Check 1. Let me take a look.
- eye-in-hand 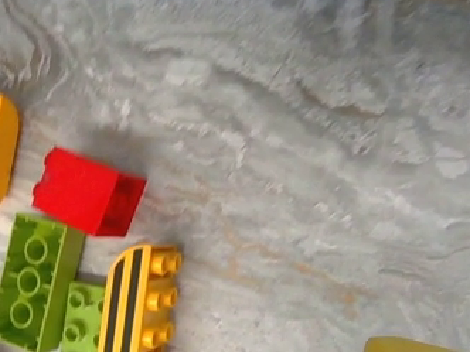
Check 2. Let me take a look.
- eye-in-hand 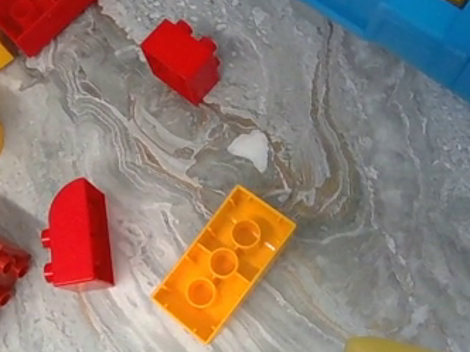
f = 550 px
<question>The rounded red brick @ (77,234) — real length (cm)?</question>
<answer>Around 4.9 cm, longest side.</answer>
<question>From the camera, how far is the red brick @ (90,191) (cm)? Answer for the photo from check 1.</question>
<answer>Roughly 25.2 cm from the viewpoint.</answer>
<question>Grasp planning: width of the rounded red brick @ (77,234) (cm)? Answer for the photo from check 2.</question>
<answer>3.3 cm wide.</answer>
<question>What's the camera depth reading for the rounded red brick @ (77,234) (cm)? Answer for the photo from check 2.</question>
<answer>Roughly 24.6 cm.</answer>
